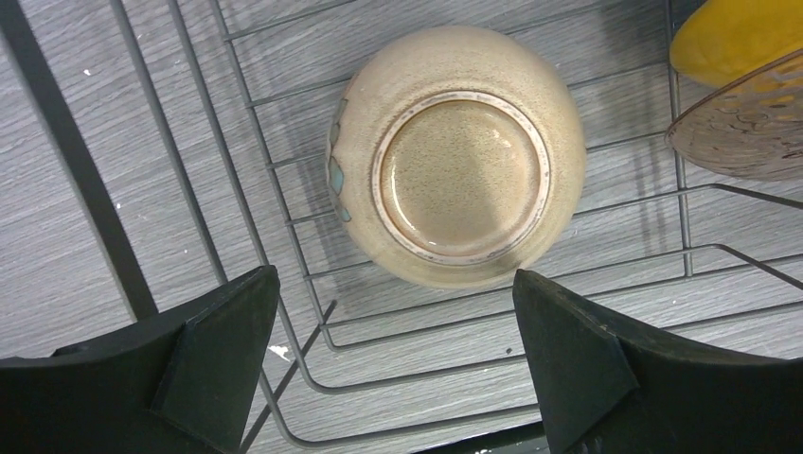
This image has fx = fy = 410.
Sliding the beige bowl at pixel (455, 151) over to the dish rack at pixel (24, 51) would move it in the image in this vertical direction: up.
Since the dish rack at pixel (24, 51) won't move, the beige bowl at pixel (455, 151) must go to the left in the image to meet it.
From the jaws, the yellow plate at pixel (737, 33) is off to the right as seen in the photo.
The beige bowl at pixel (455, 151) is the target; the vertical direction the yellow plate at pixel (737, 33) needs to travel in the image is down.
